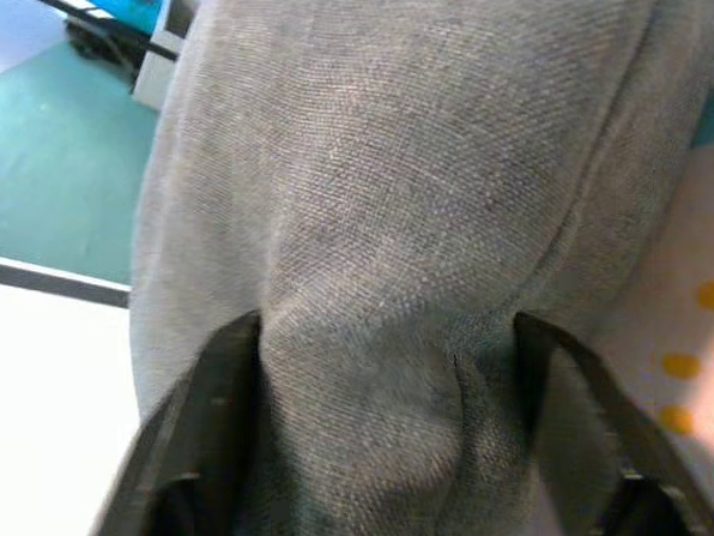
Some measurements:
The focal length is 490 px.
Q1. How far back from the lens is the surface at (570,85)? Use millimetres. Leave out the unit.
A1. 74

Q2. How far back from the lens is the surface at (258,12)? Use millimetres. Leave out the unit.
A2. 118

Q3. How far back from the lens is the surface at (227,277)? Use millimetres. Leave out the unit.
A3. 126

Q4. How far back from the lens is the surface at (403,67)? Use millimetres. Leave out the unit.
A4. 81

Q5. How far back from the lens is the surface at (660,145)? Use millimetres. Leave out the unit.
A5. 89

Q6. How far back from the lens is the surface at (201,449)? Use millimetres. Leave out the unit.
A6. 68

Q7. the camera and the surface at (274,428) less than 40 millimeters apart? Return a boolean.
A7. false

